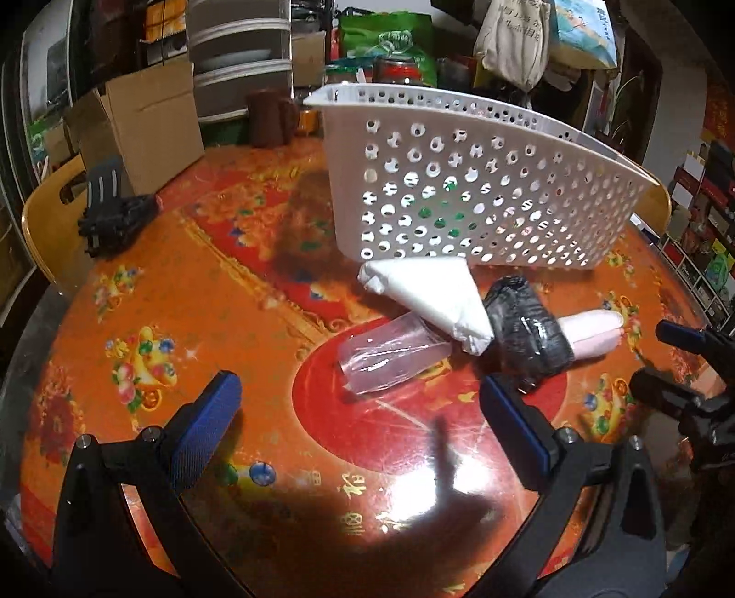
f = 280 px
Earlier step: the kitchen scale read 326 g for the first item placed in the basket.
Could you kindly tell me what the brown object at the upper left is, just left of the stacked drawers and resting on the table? A cardboard box
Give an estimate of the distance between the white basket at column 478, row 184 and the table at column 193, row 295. The segment joining the white basket at column 478, row 184 and the table at column 193, row 295 has a length of 21.6 cm.
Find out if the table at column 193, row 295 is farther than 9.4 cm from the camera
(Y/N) Y
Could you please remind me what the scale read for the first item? 326 g
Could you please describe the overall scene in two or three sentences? A glossy table with a colourful orange and red floral covering stands in a cluttered room, with dark gripper fingers reaching in from the lower edge. On it are a perforated plastic basket and a few small items, including a white wrapped bundle, a clear plastic item and something in black plastic. A cardboard box, stacked drawers and various bags can be seen further back.
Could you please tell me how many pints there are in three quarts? There are six pints in three quarts.
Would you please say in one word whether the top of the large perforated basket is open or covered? Open
